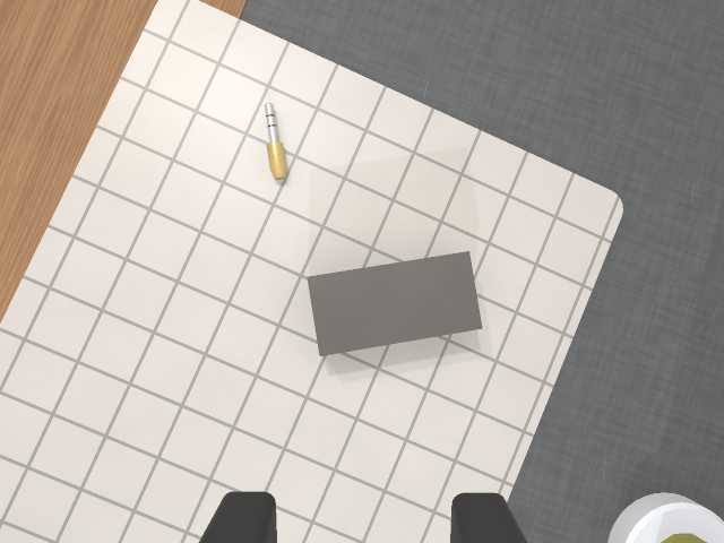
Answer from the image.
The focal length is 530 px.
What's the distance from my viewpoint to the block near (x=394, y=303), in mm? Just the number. 351
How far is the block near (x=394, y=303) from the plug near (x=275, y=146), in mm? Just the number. 140
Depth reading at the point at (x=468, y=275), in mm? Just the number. 355
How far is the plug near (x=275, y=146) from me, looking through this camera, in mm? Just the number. 375
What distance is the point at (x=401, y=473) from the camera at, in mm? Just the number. 383
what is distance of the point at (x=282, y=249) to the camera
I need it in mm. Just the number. 384
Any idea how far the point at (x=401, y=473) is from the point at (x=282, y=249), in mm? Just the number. 184
